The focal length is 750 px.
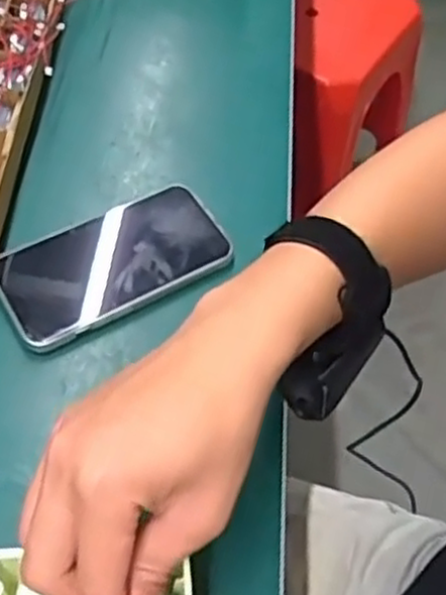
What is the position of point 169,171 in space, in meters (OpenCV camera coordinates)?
(-0.040, -0.092, 0.536)

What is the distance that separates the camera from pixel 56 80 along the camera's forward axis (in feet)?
1.762

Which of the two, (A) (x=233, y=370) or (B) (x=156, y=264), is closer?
(A) (x=233, y=370)

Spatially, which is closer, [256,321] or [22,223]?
[256,321]

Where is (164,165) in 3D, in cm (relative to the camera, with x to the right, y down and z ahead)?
(-4.3, -9.7, 54.1)

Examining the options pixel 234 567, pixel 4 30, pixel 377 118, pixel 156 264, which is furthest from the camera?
pixel 377 118

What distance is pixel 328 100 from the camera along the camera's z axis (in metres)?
1.046

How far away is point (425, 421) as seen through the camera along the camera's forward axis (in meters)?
1.259

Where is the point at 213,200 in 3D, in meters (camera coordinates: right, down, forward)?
(-0.007, -0.069, 0.519)

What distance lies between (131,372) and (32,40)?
317 millimetres

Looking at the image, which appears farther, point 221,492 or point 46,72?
point 46,72

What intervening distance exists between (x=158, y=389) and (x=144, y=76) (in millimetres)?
345

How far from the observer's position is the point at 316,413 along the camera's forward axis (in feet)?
1.321

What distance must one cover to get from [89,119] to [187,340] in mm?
264

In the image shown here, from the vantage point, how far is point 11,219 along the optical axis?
0.475 meters

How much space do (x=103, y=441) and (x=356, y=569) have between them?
314 millimetres

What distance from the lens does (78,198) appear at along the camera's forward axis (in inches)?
19.93

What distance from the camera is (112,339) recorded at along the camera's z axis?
458 mm

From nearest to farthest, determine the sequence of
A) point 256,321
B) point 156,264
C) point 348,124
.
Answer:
1. point 256,321
2. point 156,264
3. point 348,124

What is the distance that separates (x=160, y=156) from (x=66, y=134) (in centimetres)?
7.2

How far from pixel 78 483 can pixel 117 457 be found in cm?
1.8

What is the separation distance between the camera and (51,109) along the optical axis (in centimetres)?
52.8

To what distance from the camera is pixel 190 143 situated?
0.556 meters
